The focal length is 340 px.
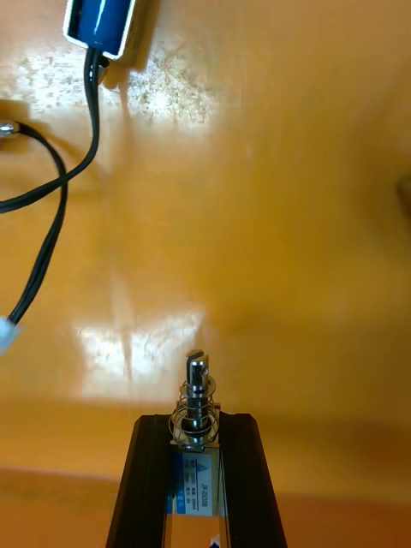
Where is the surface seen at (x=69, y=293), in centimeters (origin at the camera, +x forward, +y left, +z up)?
(13.1, 5.0, -1.1)

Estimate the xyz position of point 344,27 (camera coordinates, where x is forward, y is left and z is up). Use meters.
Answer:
(0.088, -0.039, 0.063)

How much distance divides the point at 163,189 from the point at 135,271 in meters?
0.032

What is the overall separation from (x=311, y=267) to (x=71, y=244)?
8.6 cm

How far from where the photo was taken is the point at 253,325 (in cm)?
12.9

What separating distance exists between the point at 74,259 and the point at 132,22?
0.255ft

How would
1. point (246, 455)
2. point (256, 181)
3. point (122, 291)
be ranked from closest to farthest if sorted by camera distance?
1. point (246, 455)
2. point (256, 181)
3. point (122, 291)

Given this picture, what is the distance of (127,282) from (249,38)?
8.8 cm

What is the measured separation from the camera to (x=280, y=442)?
0.153 meters

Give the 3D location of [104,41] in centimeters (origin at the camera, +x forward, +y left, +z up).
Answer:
(8.3, 2.3, 5.6)

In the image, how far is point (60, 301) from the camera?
133 mm

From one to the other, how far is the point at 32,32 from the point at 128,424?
0.156m

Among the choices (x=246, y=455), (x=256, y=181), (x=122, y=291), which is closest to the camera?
(x=246, y=455)

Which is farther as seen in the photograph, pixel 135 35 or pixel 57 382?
pixel 57 382

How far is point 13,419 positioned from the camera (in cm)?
16.4

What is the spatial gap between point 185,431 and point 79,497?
12.2cm

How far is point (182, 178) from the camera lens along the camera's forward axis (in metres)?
0.109

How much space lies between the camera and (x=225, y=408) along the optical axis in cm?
14.8

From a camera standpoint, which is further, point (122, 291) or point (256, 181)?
point (122, 291)

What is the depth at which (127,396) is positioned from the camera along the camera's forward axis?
5.92 inches

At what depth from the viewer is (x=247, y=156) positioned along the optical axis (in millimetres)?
104

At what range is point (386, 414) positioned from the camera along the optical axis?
14.1 centimetres

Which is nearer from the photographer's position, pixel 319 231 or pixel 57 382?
pixel 319 231
